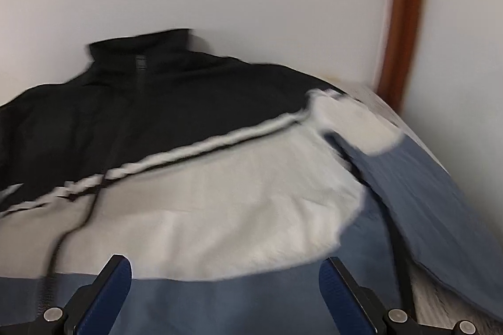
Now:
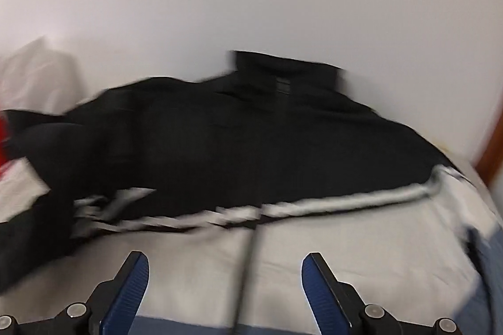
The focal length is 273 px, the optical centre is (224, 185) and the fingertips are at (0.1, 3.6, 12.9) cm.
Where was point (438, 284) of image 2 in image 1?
[312, 208]
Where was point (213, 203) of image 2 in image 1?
[64, 179]
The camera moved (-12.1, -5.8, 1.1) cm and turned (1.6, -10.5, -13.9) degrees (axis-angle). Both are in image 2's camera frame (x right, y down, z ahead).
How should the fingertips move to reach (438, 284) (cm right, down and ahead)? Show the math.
In image 1: (312, 208)
Lens distortion: too large to triangulate
Estimated depth ≈ 22.2 cm
Right of the camera ≈ 24.2 cm
Down from the camera ≈ 11.2 cm
Offset = (right, down, depth) - fingertips = (24.2, 11.2, 22.2) - (0.1, 3.6, 12.9) = (24.1, 7.6, 9.3) cm
Would closing now pinch that exact spot? no
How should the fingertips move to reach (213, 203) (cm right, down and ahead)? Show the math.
In image 1: (64, 179)
Lens distortion: too large to triangulate
Estimated depth ≈ 31.3 cm
Right of the camera = (x - centre x) · depth / focal length = (213 - 224) · 31.3 / 273 = -1.3 cm
Down from the camera = (y - centre y) · depth / focal length = (203 - 185) · 31.3 / 273 = 2.1 cm
Offset = (right, down, depth) - fingertips = (-1.3, 2.1, 31.3) - (0.1, 3.6, 12.9) = (-1.4, -1.5, 18.4) cm
Would closing now pinch that exact spot? no
